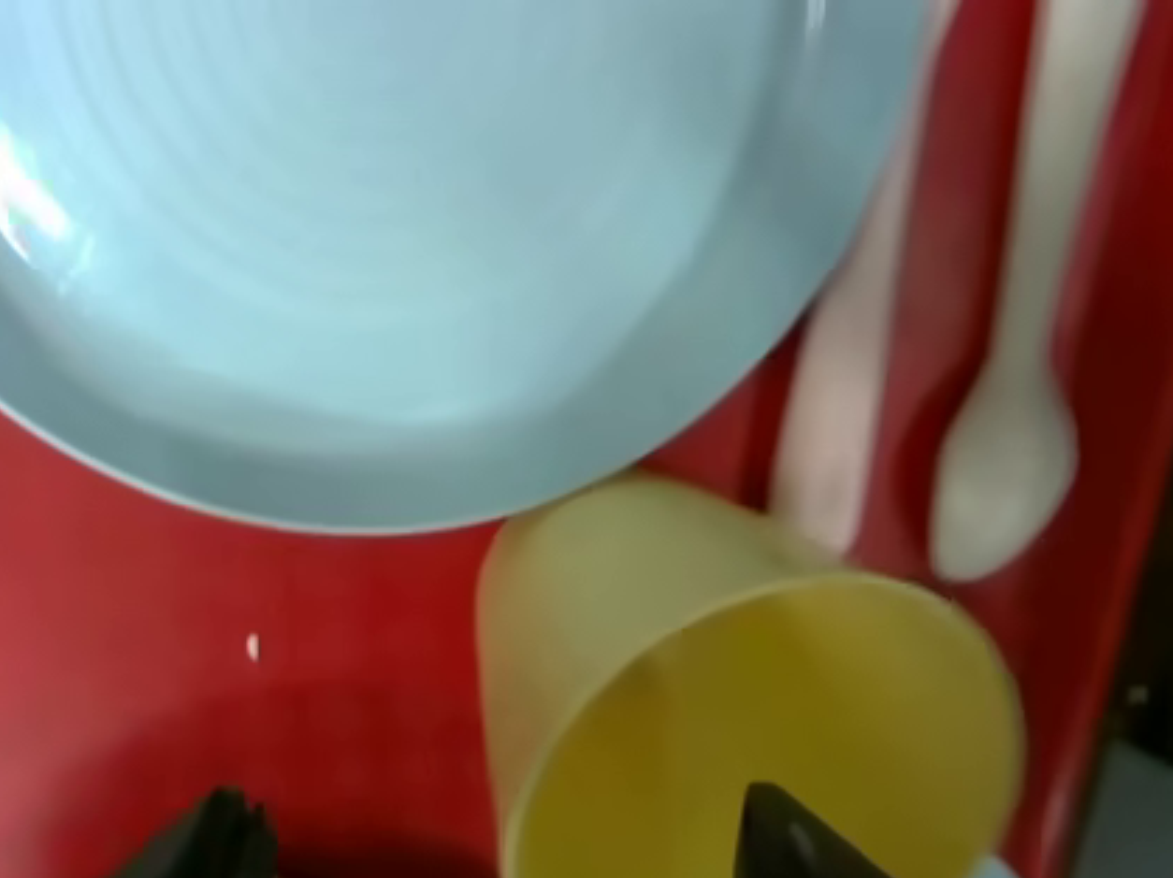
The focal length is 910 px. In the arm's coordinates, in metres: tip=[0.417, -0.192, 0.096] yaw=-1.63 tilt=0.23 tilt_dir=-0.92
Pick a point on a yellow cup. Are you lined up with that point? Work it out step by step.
Yellow cup: pixel (756, 733)
Spot straight below the gripper: (417, 522)
Offset right in the picture: about 0.057 m
Offset up in the picture: about -0.027 m
Picture right, in the arm's axes = (cos(yaw), sin(yaw)) = (cos(-1.63), sin(-1.63)) = (-0.059, -0.998)
Picture up, in the arm's axes = (-sin(yaw), cos(yaw)) = (0.998, -0.059)
Move = offset right * picture right + offset up * picture up = 0.057 * (-0.059, -0.998) + (-0.027) * (0.998, -0.059) = (-0.030, -0.055) m
Goal = tip + move = (0.417, -0.192) + (-0.030, -0.055) = (0.387, -0.247) m
Length of the move = sqrt((-0.030)^2 + (-0.055)^2) = 0.063 m
Lined up (within 0.02 m)? 0.063 >= 0.02, so no
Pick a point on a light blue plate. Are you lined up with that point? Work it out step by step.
Light blue plate: pixel (363, 253)
Spot straight below the gripper: (417, 522)
Offset right in the picture: about -0.009 m
Offset up in the picture: about 0.055 m
Picture right, in the arm's axes = (cos(yaw), sin(yaw)) = (cos(-1.63), sin(-1.63)) = (-0.059, -0.998)
Picture up, in the arm's axes = (-sin(yaw), cos(yaw)) = (0.998, -0.059)
Move = offset right * picture right + offset up * picture up = -0.009 * (-0.059, -0.998) + 0.055 * (0.998, -0.059) = (0.055, 0.006) m
Goal = tip + move = (0.417, -0.192) + (0.055, 0.006) = (0.472, -0.186) m
Length of the move = sqrt(0.055^2 + 0.006^2) = 0.055 m
Lined up (within 0.02 m)? 0.055 >= 0.02, so no
